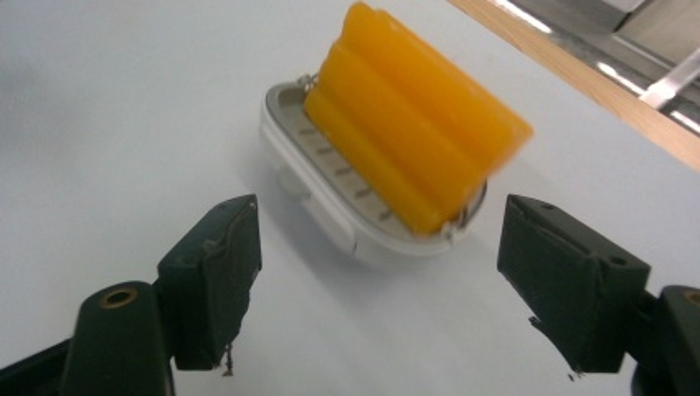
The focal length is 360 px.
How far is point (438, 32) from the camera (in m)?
0.307
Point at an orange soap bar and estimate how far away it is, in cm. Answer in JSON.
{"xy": [416, 126], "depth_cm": 16.8}
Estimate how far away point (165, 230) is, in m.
0.215
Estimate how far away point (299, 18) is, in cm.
30.9
